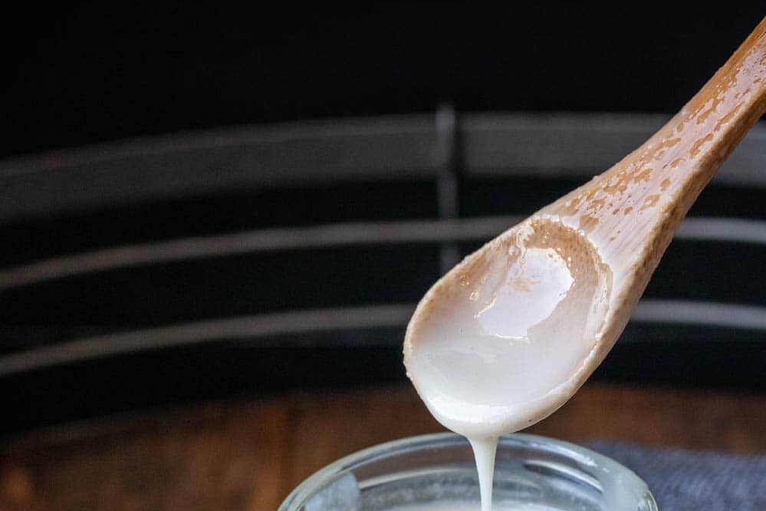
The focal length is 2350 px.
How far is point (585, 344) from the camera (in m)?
0.395
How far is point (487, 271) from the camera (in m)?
0.415
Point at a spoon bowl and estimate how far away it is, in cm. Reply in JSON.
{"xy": [509, 328], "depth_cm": 40.9}
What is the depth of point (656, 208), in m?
0.398
